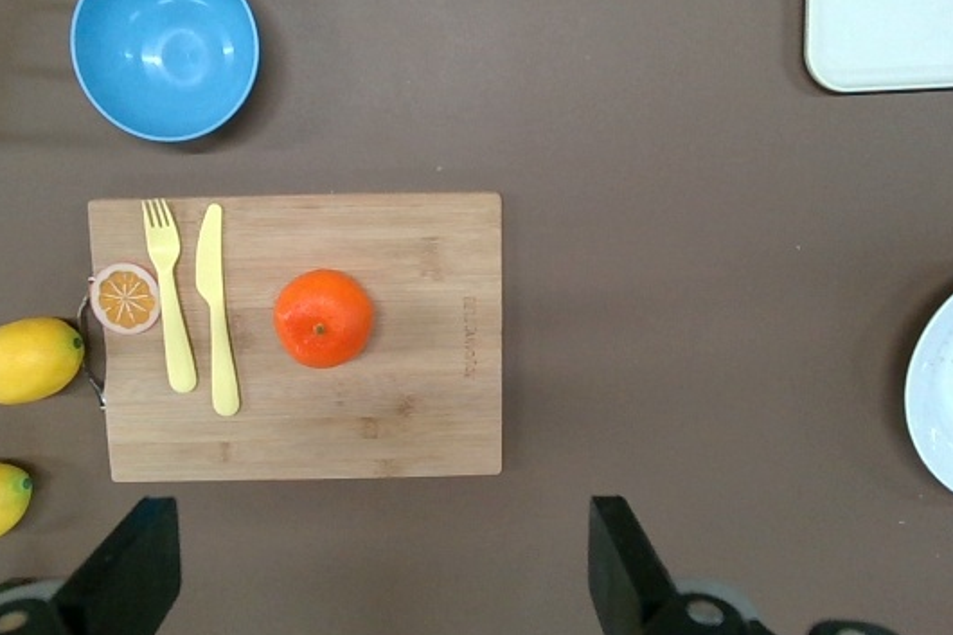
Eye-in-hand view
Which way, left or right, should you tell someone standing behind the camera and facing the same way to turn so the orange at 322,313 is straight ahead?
left
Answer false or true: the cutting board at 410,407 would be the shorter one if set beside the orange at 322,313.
false
